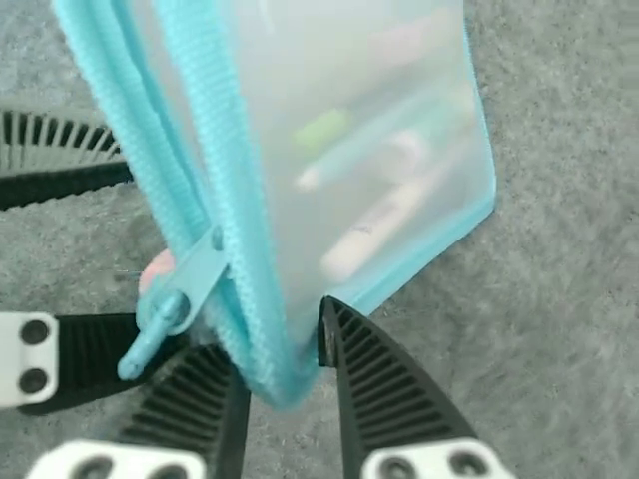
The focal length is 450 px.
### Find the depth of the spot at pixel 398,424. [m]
0.084 m

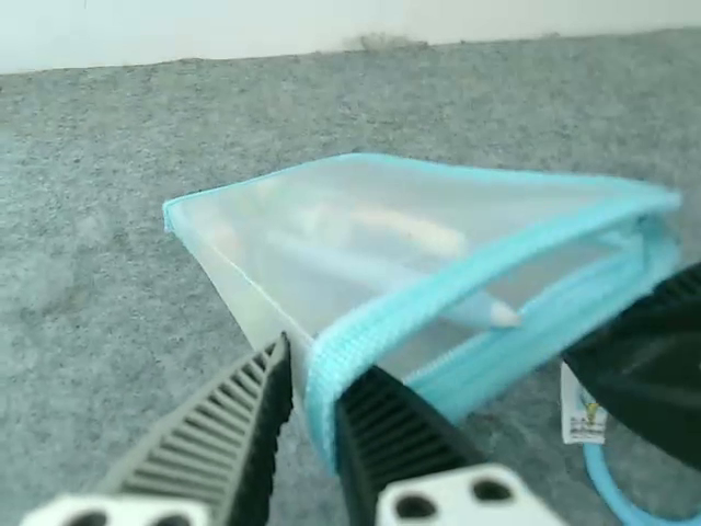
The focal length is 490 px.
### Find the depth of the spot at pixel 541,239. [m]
0.119 m

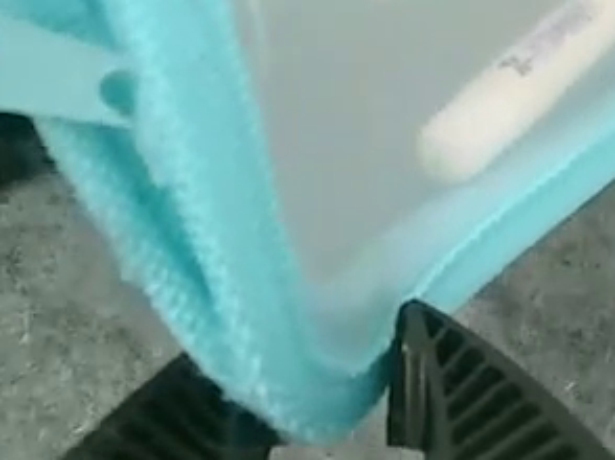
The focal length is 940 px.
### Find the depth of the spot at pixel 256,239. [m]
0.092 m

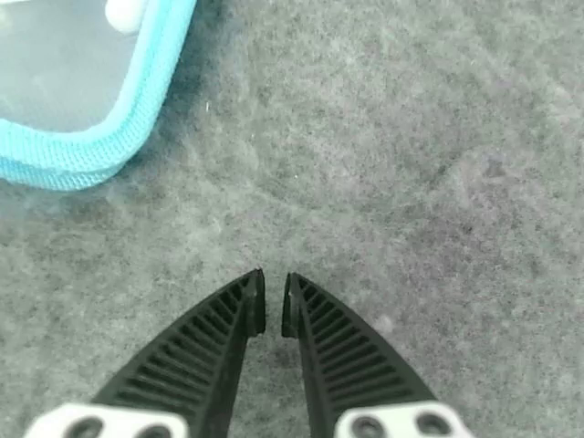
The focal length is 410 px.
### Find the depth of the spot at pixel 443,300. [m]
0.147 m

